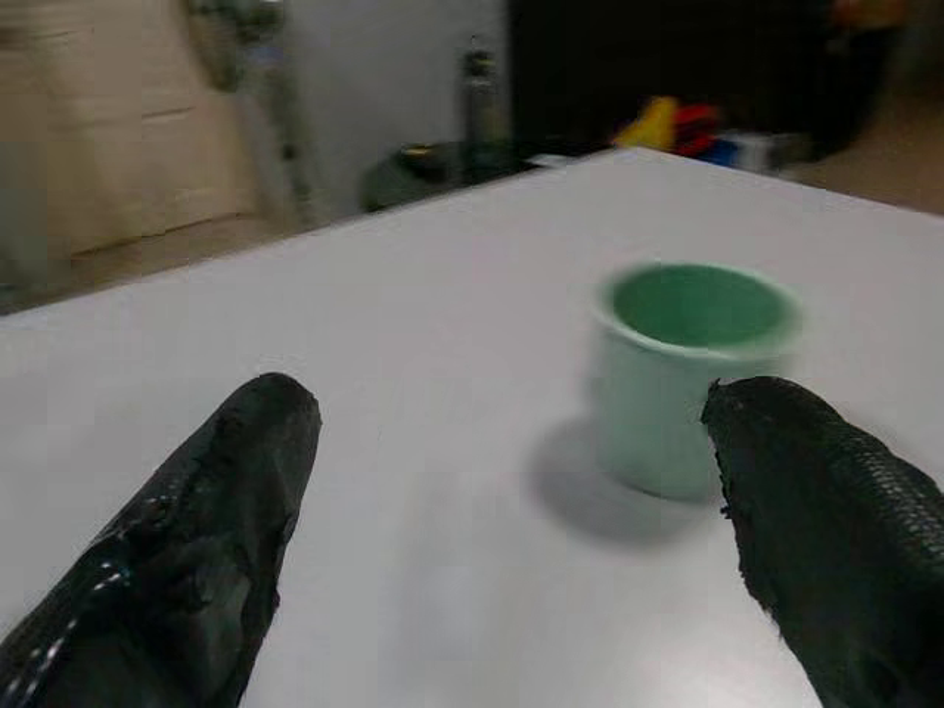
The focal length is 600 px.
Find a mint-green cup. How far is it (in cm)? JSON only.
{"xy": [693, 368], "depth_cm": 23.5}
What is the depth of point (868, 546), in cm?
6.5
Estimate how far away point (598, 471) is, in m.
0.283
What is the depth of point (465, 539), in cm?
25.9
